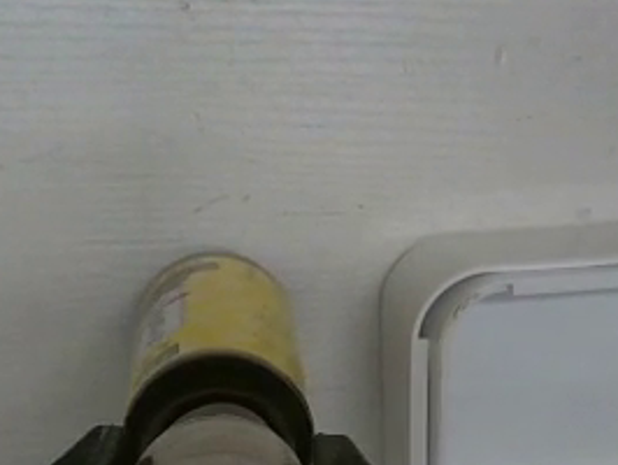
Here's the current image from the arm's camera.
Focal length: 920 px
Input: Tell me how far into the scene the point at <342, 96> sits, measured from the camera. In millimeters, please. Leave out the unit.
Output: 266
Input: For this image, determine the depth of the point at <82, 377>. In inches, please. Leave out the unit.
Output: 10.4
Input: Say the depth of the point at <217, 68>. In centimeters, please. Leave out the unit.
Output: 25.9
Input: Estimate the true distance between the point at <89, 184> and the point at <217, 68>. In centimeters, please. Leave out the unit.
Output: 4.8
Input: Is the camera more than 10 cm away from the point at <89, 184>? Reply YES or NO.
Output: YES
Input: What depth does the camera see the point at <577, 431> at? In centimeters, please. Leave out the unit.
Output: 28.8
